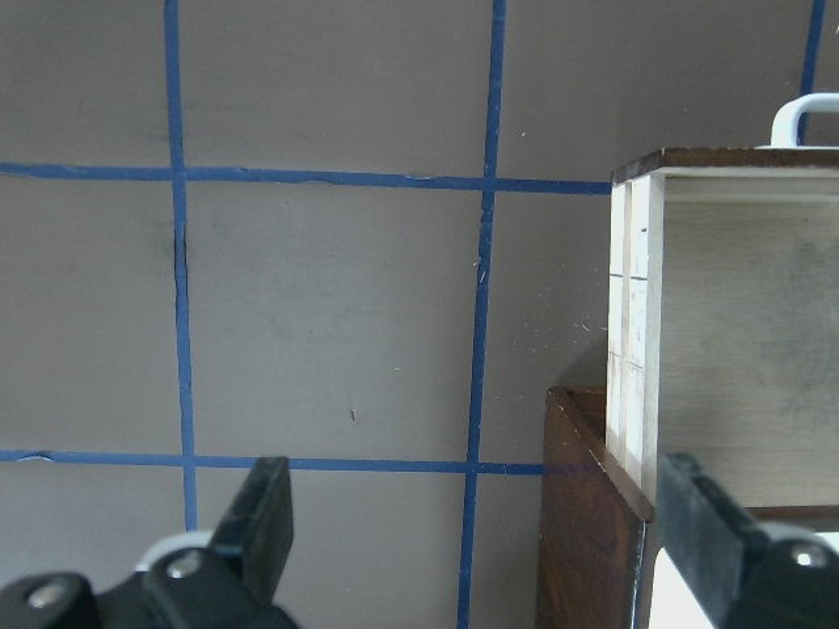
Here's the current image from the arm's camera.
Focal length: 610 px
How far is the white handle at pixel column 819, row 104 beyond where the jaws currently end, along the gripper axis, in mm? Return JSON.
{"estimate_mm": 205}
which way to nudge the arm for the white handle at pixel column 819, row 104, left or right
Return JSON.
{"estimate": "right"}
